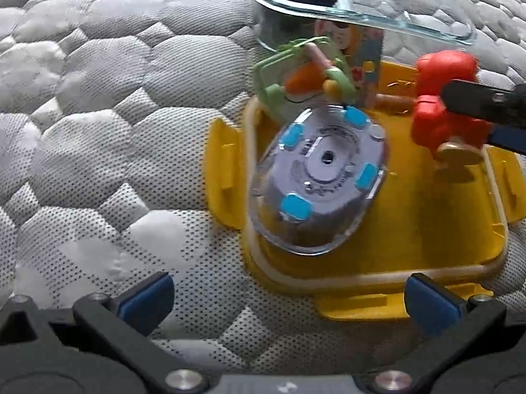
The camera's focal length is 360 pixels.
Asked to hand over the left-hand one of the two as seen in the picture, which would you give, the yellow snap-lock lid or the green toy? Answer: the green toy
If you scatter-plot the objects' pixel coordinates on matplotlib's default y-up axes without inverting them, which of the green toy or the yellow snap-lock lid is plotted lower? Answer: the green toy
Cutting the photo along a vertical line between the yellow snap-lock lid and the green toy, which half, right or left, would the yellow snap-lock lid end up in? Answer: right
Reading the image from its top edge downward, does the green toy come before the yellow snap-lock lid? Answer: yes
